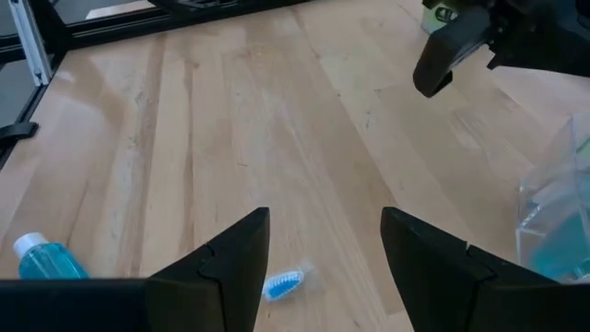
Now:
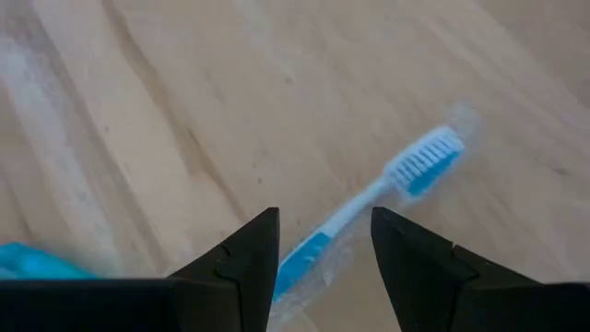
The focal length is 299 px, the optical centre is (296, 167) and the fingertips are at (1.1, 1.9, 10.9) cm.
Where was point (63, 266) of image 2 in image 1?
[77, 267]
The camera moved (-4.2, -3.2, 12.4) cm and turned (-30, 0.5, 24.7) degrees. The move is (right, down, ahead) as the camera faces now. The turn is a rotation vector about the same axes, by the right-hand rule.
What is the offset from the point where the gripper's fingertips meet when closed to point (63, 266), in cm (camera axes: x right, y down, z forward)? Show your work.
Match in image 1: (77, 267)
Lens distortion: small
With the camera's turn undone = (77, 267) rotated by (30, -0.5, -24.7) degrees = (120, 186)
Parallax in y = 186 - 266 = -80 px
Pixels from centre = 186 - 167 = 19 px
Depth = (focal length * move down - pixels from centre * move ahead) / parallax = (299 * (-3.2) - 19 * 12.4) / (-80) = (-956.8 - 235.6) / (-80) = -1192.4 / (-80) = 14.9 cm
Right of the camera ~ -11.8 cm
Down from the camera ~ 5.0 cm
From the fingertips = (right, down, depth) - fingertips = (-11.8, 5.0, 14.9) - (1.1, 1.9, 10.9) = (-12.9, 3.1, 4.0) cm
If I closed now, would that point be between the fingertips? no
